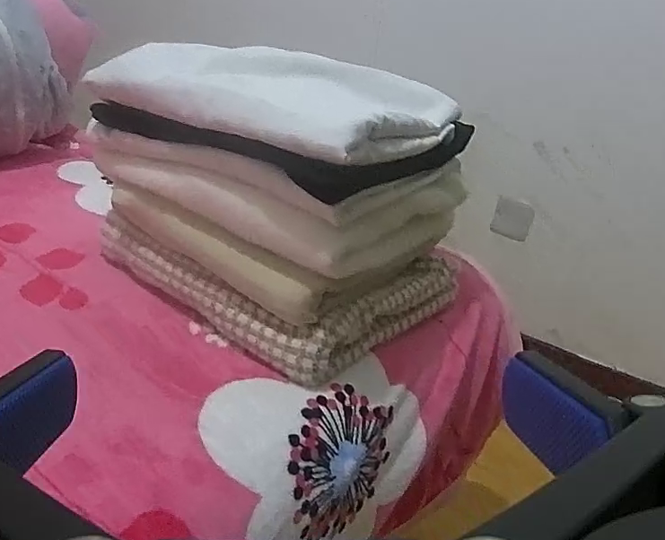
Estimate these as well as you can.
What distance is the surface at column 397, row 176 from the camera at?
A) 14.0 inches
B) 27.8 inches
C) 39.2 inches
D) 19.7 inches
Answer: D)
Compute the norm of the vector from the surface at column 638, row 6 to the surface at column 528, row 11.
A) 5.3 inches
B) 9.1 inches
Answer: B)
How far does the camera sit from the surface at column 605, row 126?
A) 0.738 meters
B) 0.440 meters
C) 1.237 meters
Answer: C)
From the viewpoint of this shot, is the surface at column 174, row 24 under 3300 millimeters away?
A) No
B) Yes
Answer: B)
